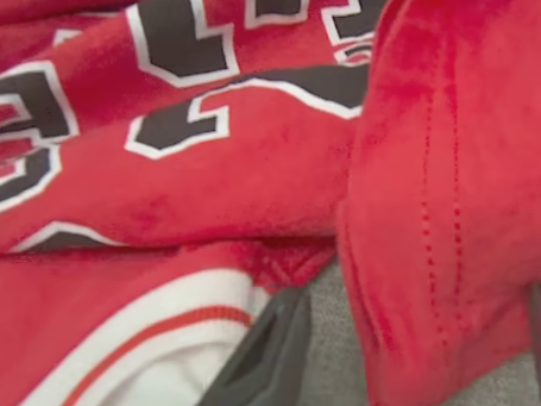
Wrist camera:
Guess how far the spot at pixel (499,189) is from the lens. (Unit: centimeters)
approx. 9.5 centimeters
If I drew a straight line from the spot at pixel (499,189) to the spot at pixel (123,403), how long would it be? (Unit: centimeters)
approx. 7.5 centimeters
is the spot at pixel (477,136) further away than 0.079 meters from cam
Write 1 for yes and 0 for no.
1
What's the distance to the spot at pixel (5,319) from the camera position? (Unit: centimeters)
approx. 14.2 centimeters
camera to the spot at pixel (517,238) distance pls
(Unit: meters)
approx. 0.094 meters
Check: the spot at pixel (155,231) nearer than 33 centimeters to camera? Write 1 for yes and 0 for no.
1
